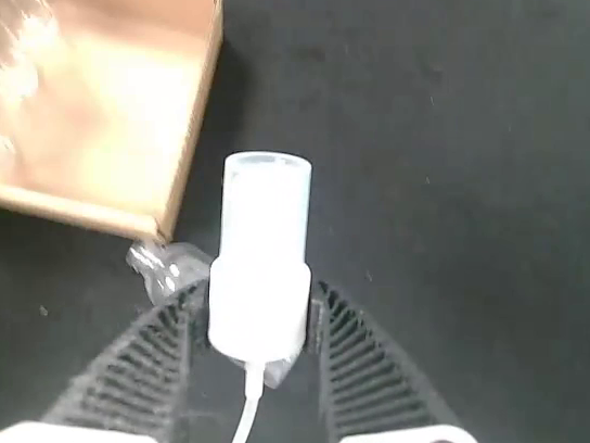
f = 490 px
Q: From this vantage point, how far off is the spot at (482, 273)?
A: about 32.7 centimeters
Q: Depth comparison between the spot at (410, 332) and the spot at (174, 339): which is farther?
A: the spot at (410, 332)
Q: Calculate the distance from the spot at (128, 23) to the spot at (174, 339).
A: about 28.2 centimeters
